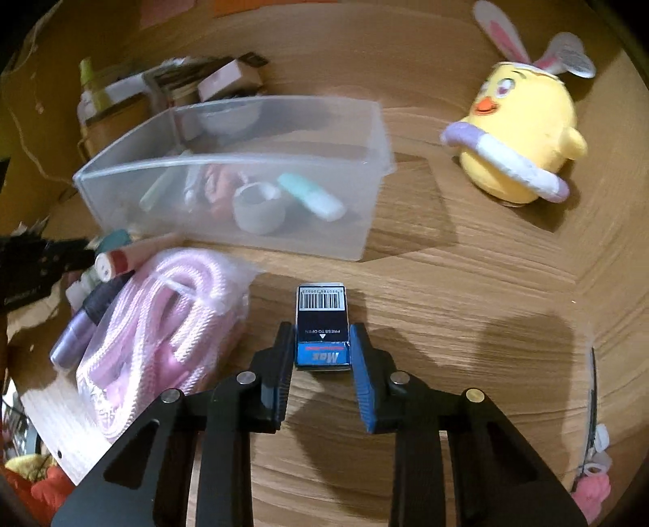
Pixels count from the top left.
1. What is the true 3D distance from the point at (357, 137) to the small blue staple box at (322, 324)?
roughly 207 mm
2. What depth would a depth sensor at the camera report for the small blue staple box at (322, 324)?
roughly 123 mm
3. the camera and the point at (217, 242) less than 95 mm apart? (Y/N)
N
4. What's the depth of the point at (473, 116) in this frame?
roughly 201 mm
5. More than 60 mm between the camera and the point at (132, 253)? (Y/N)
Y
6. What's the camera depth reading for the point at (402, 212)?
roughly 209 mm
